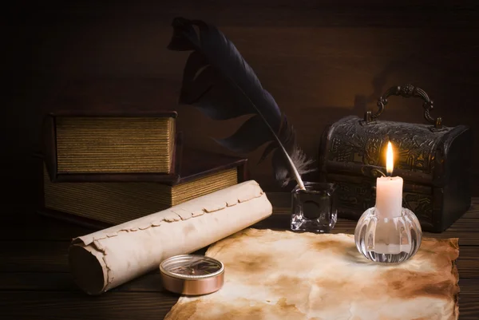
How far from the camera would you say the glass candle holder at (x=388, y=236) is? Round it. The glass candle holder at (x=388, y=236) sits about 0.92 metres away.
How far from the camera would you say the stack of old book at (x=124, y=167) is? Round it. The stack of old book at (x=124, y=167) sits about 1.00 metres away.
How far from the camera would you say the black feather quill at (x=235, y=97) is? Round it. The black feather quill at (x=235, y=97) sits about 1.07 metres away.
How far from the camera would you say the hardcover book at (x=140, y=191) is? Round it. The hardcover book at (x=140, y=191) sits about 1.02 metres away.
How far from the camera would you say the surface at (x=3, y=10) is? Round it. The surface at (x=3, y=10) sits about 1.17 metres away.
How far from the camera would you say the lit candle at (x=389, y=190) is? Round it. The lit candle at (x=389, y=190) sits about 0.93 metres away.
